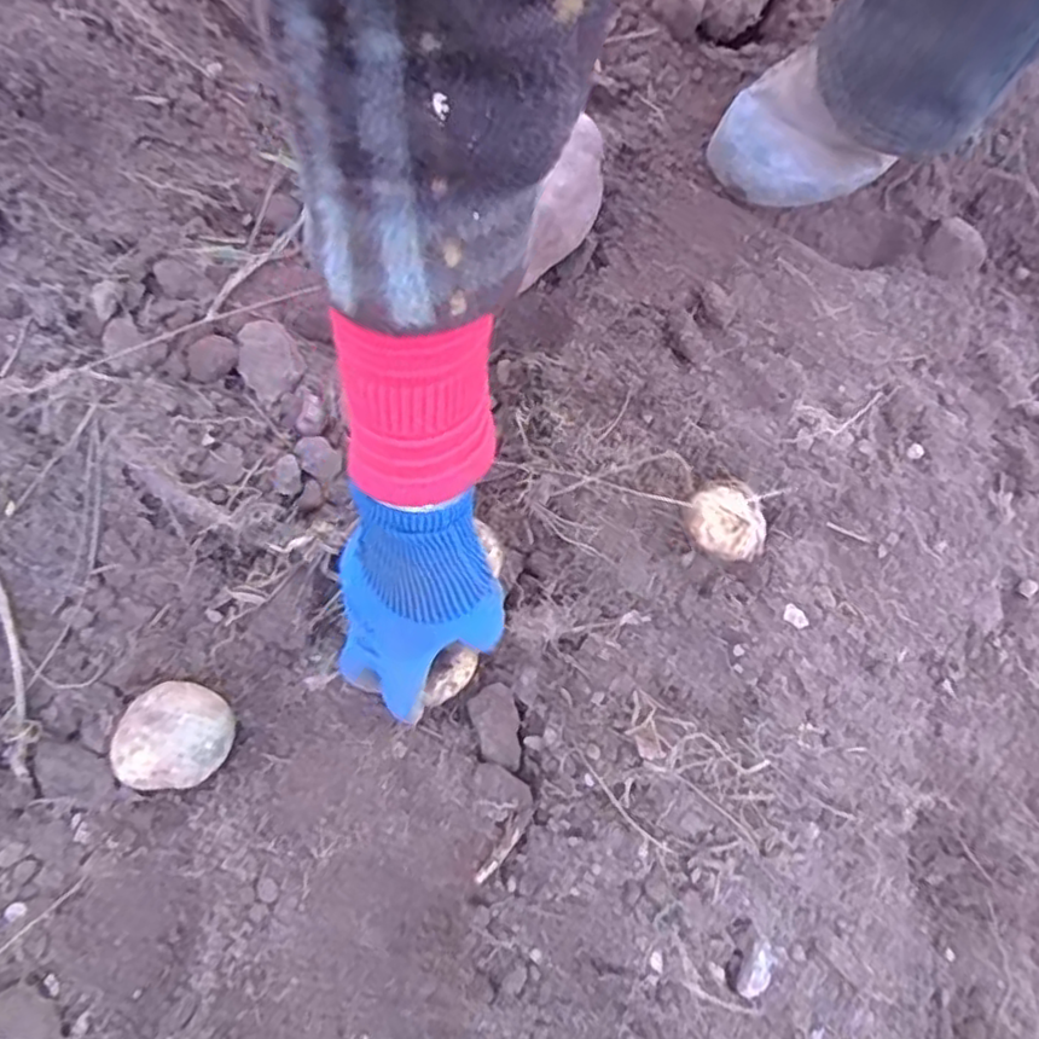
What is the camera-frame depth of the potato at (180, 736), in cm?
46.3
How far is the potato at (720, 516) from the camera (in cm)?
49.7
